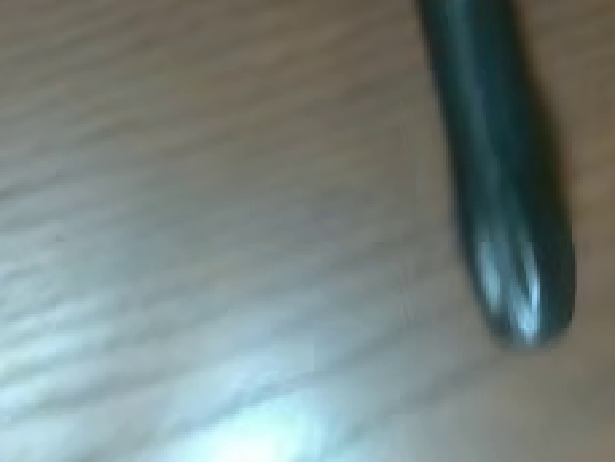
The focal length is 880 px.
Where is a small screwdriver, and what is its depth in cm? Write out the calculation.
Location: (511, 208)
Edge pixels: (429, 44), (516, 26)
Size in pixels = sqrt((516 - 429)**2 + (44 - 26)**2) = 89 px
Physical size ~ 1.7 cm
Depth = focal length * physical size / size in pixels = 880 * 1.7 / 89 = 16.8 cm
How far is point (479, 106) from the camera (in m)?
0.165
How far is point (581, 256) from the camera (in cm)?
19.1
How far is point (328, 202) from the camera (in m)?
0.181
